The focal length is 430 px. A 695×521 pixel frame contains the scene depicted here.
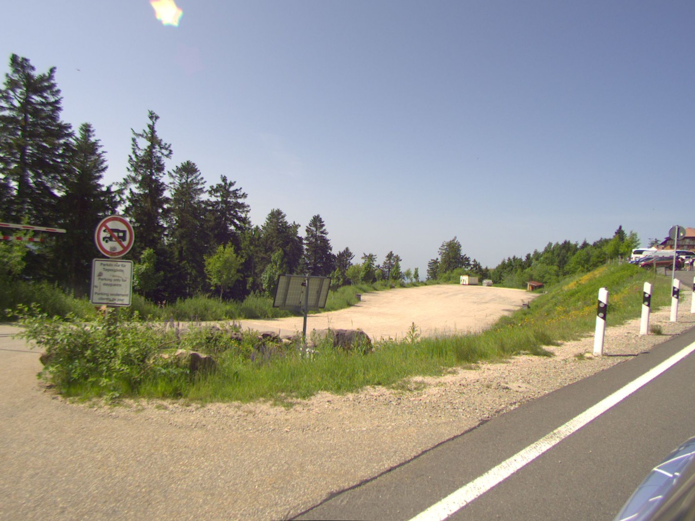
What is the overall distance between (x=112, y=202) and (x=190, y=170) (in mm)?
24613

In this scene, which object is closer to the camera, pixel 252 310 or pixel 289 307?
pixel 289 307

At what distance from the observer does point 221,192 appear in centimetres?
6698

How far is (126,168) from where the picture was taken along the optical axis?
49.0m

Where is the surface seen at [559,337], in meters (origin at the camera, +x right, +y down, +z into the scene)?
(4.13, 1.44, 8.73)

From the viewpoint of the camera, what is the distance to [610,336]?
29.6 feet

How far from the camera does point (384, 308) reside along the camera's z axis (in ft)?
167

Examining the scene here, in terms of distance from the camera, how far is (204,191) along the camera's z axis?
212 ft

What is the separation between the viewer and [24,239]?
13926 mm

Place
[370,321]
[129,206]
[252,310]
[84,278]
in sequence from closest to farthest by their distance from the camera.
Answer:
[252,310] < [370,321] < [84,278] < [129,206]

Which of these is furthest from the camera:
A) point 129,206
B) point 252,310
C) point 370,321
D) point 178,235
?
point 178,235

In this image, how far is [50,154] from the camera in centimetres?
3844

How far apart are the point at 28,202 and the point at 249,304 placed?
22.8m

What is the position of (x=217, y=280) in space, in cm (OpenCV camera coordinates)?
(-914, 136, 2989)

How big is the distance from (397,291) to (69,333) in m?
74.1

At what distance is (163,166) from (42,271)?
61.0 ft

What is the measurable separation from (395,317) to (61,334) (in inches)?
1508

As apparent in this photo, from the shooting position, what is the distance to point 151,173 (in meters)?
49.3

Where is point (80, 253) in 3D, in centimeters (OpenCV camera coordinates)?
(-2680, -62, 4172)

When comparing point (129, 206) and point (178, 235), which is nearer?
point (129, 206)

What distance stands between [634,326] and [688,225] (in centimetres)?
1189

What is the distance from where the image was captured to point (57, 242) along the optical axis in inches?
1476
